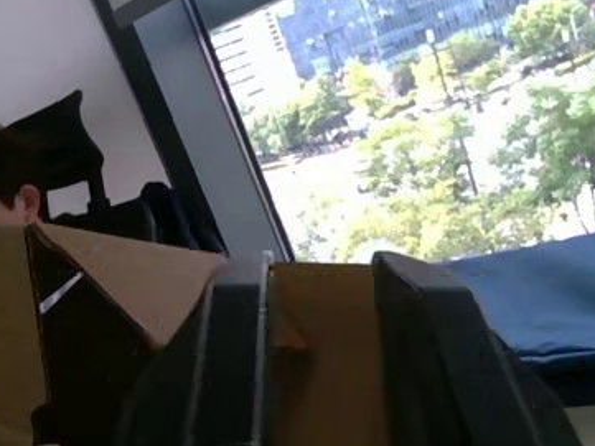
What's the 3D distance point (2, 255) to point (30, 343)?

~2.1cm

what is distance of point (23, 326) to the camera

~14.4cm

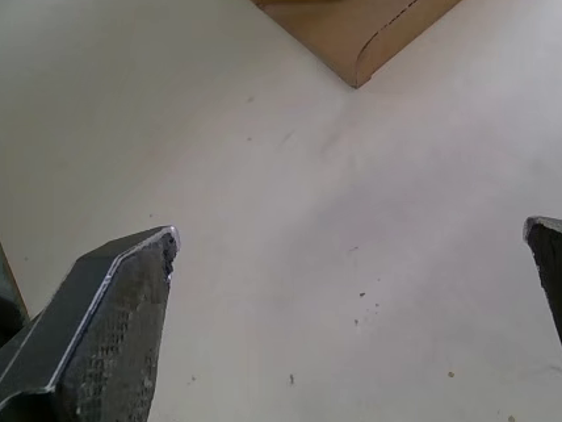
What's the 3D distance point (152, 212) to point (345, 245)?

~7.6cm

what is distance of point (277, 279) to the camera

~16.3cm

